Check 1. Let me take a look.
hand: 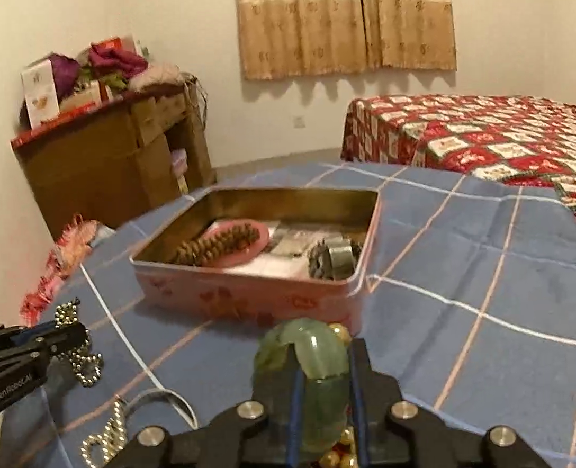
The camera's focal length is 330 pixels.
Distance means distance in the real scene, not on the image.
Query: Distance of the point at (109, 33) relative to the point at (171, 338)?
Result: 247.5 centimetres
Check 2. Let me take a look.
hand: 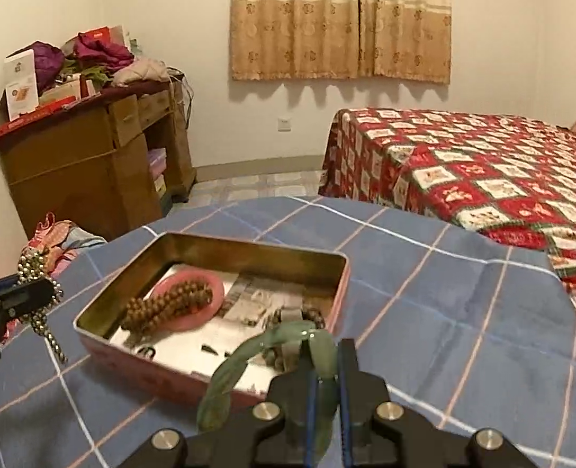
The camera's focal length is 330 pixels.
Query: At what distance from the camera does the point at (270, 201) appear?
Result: 45.7 centimetres
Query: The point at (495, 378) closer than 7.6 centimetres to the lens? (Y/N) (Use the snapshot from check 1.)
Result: N
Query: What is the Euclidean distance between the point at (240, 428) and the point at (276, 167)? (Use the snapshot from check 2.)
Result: 230.9 centimetres
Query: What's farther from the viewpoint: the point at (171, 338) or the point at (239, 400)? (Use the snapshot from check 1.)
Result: the point at (171, 338)
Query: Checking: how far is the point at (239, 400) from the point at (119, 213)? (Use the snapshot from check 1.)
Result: 122.3 centimetres
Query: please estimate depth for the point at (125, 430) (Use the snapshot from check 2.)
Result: 18.3 centimetres
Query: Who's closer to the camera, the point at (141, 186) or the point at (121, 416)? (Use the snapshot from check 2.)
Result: the point at (121, 416)
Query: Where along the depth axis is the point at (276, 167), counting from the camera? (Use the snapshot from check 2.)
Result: 231.2 centimetres
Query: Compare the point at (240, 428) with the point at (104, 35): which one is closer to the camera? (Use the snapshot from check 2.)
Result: the point at (240, 428)
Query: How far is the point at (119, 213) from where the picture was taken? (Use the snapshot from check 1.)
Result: 119.4 centimetres
